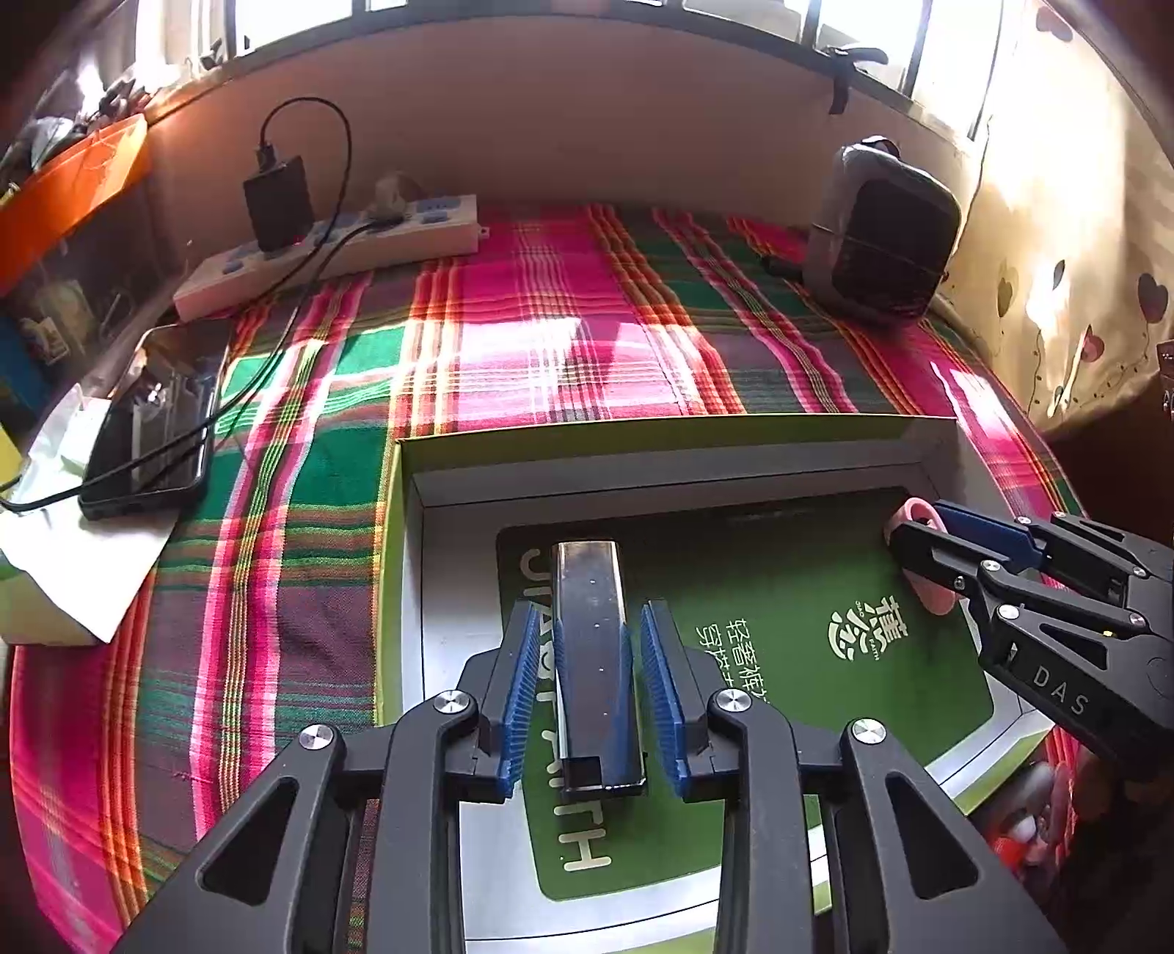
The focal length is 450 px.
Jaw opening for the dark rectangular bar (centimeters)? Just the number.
2.1
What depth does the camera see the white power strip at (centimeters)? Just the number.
25.7
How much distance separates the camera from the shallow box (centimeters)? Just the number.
14.3
